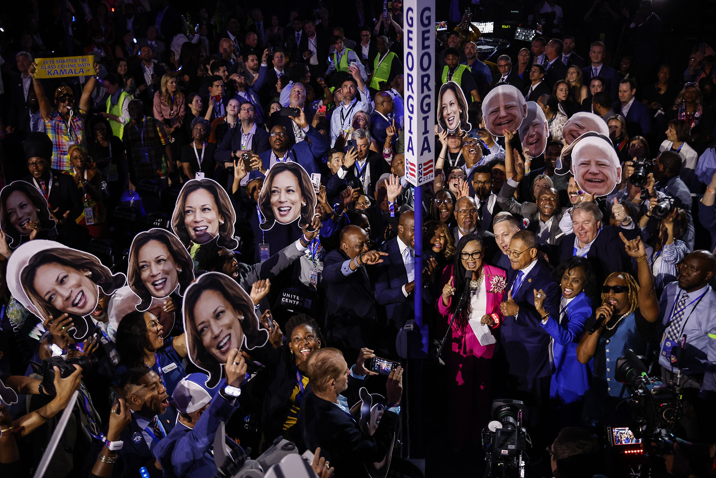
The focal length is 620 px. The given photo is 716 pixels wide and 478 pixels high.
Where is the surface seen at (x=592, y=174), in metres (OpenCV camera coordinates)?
(2.10, -0.58, 5.57)

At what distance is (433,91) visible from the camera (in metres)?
4.08

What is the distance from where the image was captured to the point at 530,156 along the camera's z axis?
6496 millimetres

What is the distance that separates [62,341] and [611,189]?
4676 mm

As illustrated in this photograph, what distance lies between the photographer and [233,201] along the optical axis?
20.9ft

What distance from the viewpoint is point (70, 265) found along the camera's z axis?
15.1ft

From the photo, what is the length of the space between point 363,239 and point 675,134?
3851mm

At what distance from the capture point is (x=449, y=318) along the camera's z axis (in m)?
4.91

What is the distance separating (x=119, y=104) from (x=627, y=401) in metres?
7.66

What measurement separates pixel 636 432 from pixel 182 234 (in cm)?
366

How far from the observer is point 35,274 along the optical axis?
4520 mm

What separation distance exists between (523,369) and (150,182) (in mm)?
4572

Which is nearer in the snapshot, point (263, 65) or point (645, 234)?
point (645, 234)

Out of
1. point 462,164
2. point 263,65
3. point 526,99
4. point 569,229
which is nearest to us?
point 569,229

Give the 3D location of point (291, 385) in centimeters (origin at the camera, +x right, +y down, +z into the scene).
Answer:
(-46, 102, 431)

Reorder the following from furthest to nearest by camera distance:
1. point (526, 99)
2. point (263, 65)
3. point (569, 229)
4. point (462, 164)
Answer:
point (263, 65), point (526, 99), point (462, 164), point (569, 229)

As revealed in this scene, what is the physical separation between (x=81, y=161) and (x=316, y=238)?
285cm

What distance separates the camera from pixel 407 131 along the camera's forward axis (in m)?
4.15

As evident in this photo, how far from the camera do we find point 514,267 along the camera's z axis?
15.4 feet

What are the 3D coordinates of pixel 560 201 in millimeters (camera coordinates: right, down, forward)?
(1970, -362, 6043)

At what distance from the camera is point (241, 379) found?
12.6ft

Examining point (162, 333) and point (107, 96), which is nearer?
point (162, 333)
